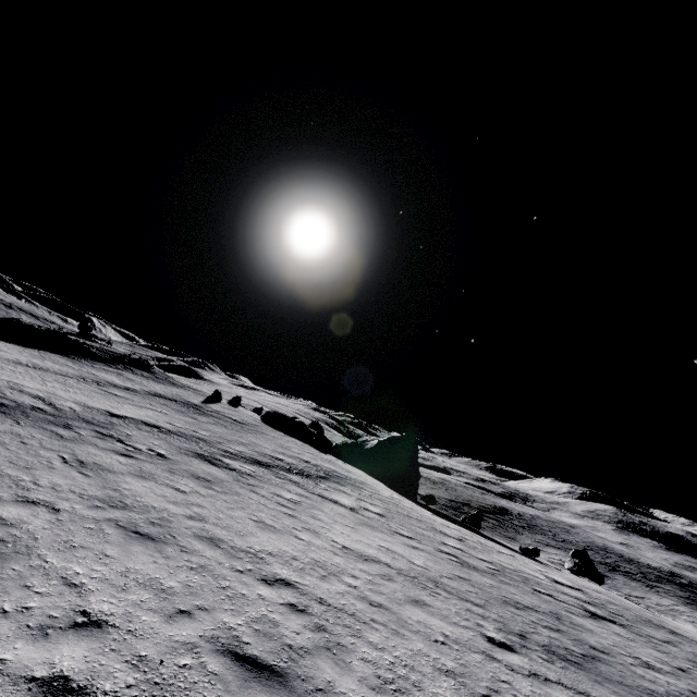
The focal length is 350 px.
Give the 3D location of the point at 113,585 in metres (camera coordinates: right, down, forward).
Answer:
(-3.99, 4.02, 5.92)

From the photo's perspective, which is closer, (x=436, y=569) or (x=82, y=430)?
(x=436, y=569)

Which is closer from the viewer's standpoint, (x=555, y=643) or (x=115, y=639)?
(x=115, y=639)

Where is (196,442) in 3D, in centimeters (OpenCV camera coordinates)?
(-846, 525, 1941)

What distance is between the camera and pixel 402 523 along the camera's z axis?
17.6 meters

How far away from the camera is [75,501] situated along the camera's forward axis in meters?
8.24

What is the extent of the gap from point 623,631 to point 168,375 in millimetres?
52174

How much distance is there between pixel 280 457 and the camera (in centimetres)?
2370

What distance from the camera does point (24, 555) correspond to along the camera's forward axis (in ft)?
19.2

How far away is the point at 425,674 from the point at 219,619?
13.1 ft

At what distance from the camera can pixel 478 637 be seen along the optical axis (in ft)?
28.6

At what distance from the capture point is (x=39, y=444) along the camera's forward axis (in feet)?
35.8

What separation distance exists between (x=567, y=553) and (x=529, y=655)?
204 feet

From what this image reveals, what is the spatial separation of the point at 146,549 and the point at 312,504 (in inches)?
347

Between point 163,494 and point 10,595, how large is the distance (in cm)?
568

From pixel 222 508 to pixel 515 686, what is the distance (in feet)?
28.5

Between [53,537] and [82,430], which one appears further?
[82,430]

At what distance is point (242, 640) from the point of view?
5.71m

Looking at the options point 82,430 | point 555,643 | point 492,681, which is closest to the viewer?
point 492,681

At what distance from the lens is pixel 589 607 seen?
14492mm

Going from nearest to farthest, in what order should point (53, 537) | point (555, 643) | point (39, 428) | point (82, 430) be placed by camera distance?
1. point (53, 537)
2. point (555, 643)
3. point (39, 428)
4. point (82, 430)

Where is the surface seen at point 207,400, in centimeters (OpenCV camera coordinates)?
(-1654, 607, 4088)

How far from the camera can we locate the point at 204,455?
56.1 feet
